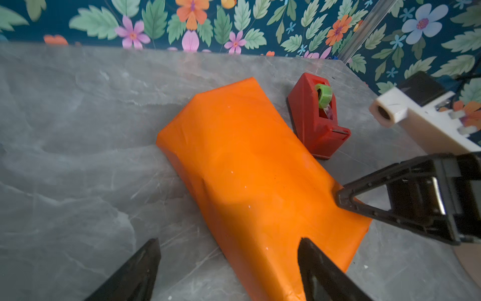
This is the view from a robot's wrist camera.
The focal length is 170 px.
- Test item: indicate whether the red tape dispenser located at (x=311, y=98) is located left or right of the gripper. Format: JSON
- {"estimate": "right"}
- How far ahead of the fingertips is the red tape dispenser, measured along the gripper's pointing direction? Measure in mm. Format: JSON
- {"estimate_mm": 260}
